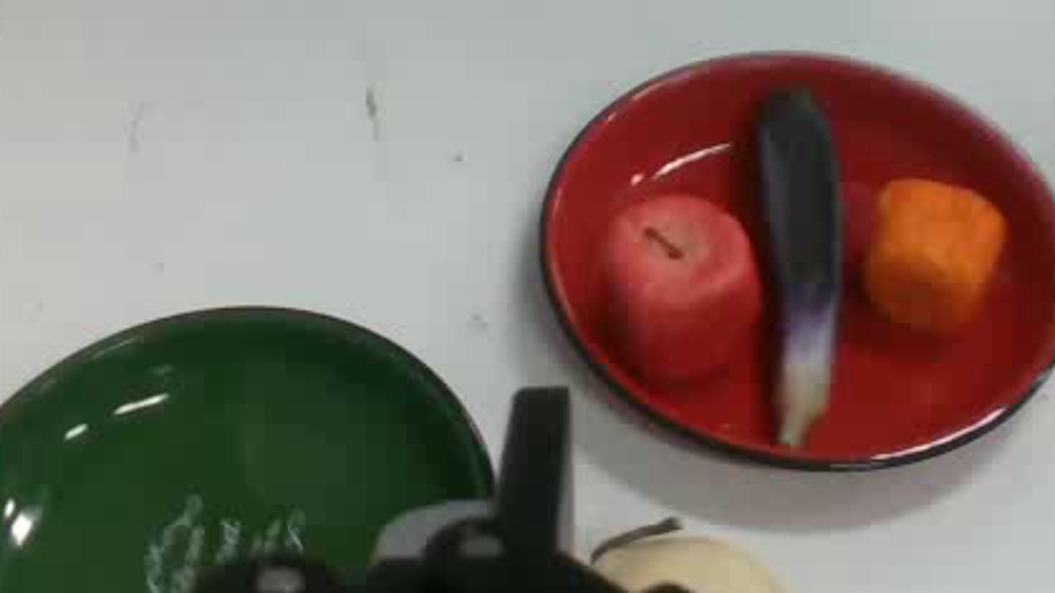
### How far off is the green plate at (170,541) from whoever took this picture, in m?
It's about 0.608 m away.

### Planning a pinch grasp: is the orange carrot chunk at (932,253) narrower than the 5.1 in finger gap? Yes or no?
yes

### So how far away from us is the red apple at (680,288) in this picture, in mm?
The camera is 631 mm from the red apple at (680,288).

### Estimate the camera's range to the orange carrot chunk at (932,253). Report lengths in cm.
That's 66.0 cm.

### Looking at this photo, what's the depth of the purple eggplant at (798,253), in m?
It's 0.690 m away.

